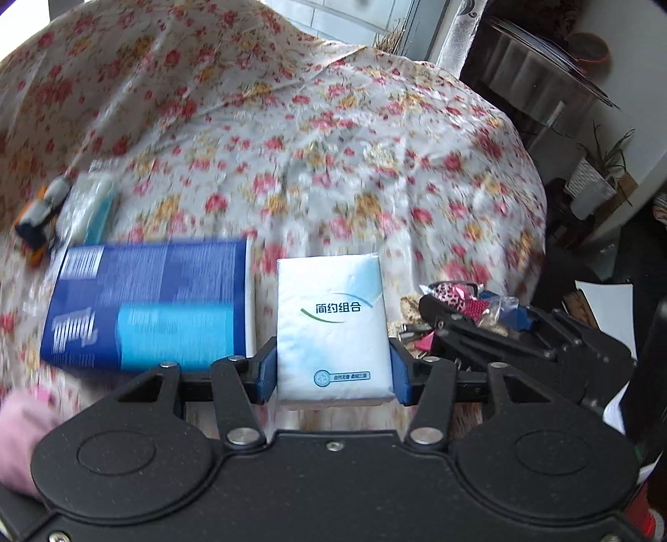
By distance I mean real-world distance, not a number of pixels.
Report the point-to-point distance between the spot at pixel (413,149) and the spot at pixel (266,232).
Answer:
22.2 centimeters
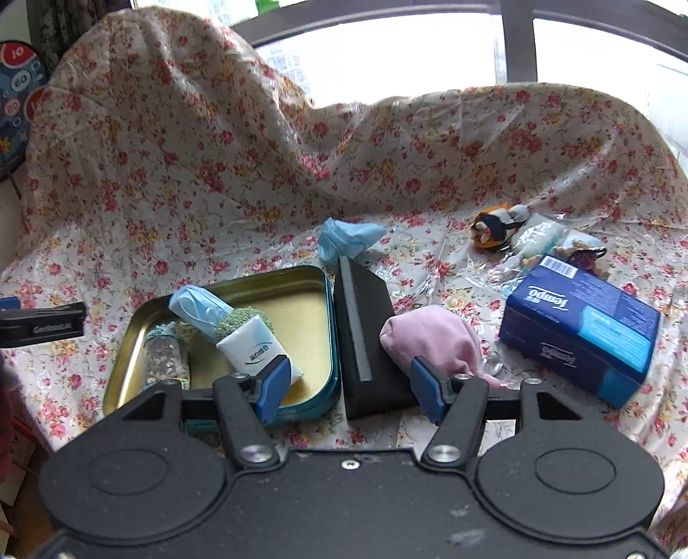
Report the point-to-point distance between the spot at pixel (291,270) and the spot at pixel (204,209).
Answer:
23.0 centimeters
